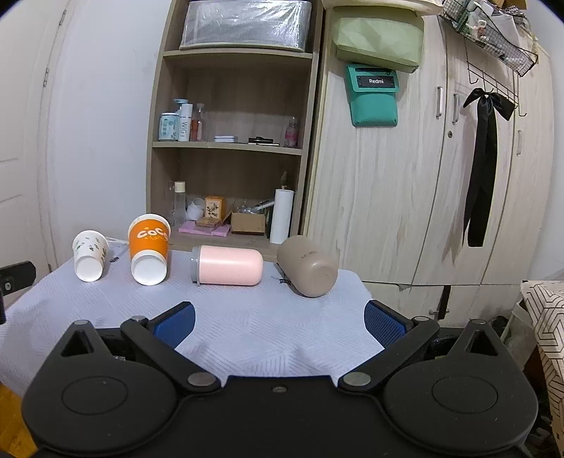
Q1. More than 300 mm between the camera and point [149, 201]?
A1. Yes

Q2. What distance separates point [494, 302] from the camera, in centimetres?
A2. Approximately 88.2 cm

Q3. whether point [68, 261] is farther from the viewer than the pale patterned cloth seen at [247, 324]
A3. Yes

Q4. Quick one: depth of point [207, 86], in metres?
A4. Approximately 0.885 m

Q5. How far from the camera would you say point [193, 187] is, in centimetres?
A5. Approximately 103.1 cm

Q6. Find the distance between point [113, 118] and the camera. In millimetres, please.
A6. Approximately 984 mm

